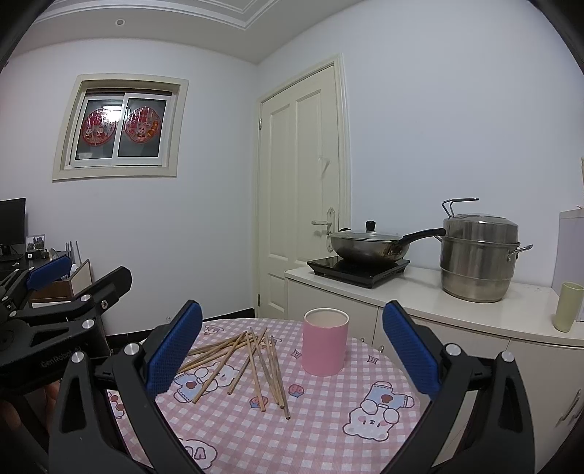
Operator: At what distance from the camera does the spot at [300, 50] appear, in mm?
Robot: 1363 millimeters
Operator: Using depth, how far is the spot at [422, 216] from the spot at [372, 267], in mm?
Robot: 395 millimeters
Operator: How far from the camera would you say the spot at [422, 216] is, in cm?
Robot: 88.4 centimeters
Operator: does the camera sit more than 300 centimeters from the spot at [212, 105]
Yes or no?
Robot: no
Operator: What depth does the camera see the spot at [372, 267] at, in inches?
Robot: 29.0 inches
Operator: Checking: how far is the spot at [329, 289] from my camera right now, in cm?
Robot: 68.8 centimeters
